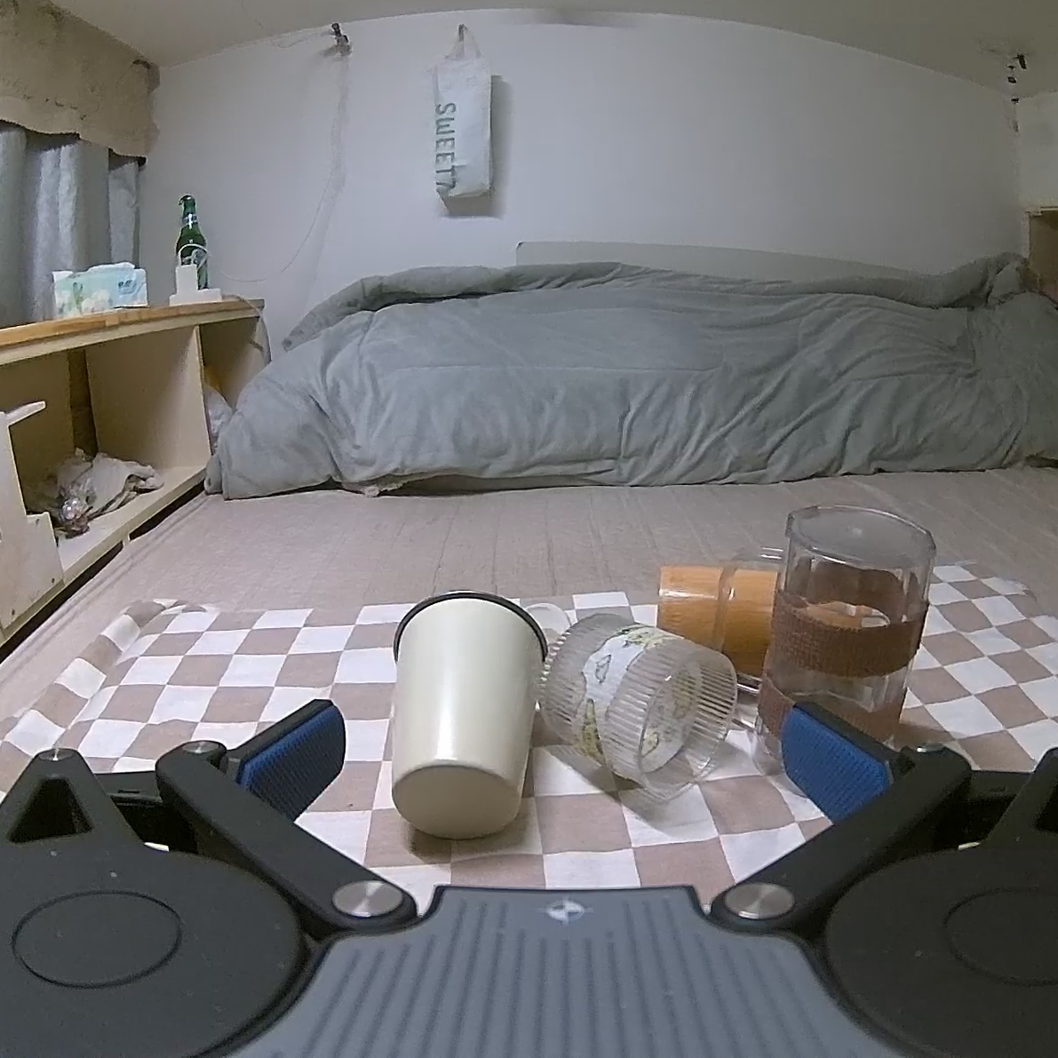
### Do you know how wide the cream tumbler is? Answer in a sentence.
Side to side, the width of the cream tumbler is about 3 inches.

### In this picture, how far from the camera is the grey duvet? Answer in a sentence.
The camera is separated from the grey duvet by 42 inches.

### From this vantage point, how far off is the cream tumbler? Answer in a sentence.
From the lens, the cream tumbler is about 13 inches away.

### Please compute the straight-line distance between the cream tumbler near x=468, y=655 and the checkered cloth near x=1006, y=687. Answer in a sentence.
Measured point to point, the cream tumbler near x=468, y=655 and the checkered cloth near x=1006, y=687 are 14 inches apart.

